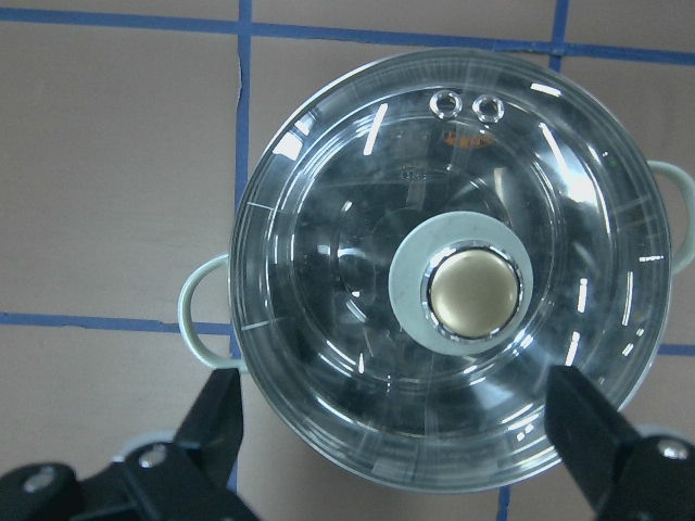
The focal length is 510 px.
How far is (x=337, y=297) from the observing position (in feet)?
1.18

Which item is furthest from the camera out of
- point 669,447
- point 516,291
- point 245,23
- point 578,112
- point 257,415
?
point 257,415

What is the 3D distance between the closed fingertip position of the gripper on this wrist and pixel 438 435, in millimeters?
155

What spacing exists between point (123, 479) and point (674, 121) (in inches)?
17.50

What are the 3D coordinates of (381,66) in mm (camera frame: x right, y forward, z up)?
(13, 263, 100)

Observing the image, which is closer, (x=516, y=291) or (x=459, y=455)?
(x=516, y=291)

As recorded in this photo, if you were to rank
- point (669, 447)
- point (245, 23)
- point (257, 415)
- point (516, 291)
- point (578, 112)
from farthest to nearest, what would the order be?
point (257, 415) > point (245, 23) > point (578, 112) > point (516, 291) > point (669, 447)

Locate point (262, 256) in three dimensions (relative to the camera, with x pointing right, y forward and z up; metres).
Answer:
(-0.051, 0.278, 0.001)

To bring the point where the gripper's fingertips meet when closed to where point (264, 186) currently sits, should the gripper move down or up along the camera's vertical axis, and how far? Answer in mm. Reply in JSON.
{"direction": "up", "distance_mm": 77}

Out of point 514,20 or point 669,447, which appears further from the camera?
point 514,20

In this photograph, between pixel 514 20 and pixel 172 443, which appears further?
pixel 514 20

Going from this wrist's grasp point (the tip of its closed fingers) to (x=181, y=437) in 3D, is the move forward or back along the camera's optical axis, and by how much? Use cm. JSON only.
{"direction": "back", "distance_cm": 5.0}

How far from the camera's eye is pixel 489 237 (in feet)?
0.72

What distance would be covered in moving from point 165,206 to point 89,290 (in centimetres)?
9.0

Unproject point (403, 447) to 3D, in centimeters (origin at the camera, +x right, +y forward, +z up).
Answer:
(2.7, 28.8, -10.7)

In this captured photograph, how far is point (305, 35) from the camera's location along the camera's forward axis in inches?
14.85

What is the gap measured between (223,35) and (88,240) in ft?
0.62

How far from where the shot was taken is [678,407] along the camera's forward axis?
42.8cm

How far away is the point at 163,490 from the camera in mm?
89

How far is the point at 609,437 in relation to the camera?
107 millimetres

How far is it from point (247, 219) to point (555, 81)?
17.9 cm

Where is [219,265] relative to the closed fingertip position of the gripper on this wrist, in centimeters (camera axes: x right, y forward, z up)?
(-8.7, 12.1, 3.5)

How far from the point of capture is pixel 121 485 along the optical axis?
9.3 cm

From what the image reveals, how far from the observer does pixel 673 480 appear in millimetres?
90

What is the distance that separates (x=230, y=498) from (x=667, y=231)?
27.3cm

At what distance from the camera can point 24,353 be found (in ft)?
1.32

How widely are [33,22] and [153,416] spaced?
1.034ft
